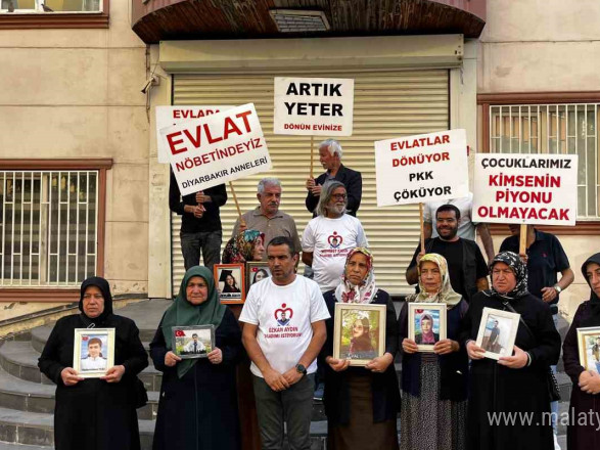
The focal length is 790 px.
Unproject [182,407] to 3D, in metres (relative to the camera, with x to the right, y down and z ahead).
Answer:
(-0.82, 1.28, 5.56)

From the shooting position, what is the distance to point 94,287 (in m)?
5.48

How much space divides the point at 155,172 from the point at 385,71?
11.7ft

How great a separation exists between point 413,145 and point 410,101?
4.57 metres

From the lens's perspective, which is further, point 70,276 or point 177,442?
point 70,276

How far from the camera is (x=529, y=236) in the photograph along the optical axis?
672 cm

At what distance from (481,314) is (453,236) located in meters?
1.32

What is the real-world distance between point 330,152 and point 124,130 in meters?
4.91

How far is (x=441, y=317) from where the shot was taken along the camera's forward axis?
5.38 meters

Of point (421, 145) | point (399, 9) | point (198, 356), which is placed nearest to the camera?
point (198, 356)

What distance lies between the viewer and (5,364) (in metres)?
9.09

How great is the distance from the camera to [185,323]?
18.3 feet

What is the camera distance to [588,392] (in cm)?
485

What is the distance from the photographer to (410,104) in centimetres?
1120

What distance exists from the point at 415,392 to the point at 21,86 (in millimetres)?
8321

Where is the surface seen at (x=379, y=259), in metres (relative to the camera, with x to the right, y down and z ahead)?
(1.13, 0.48, 11.20)

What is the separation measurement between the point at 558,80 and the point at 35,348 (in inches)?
302

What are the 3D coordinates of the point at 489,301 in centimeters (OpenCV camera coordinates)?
(125, 50, 524)

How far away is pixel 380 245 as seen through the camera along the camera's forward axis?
36.8ft

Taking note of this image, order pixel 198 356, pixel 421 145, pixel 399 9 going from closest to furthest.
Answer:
pixel 198 356 → pixel 421 145 → pixel 399 9

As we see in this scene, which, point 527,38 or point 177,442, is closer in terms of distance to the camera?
point 177,442

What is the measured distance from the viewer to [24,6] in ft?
38.6
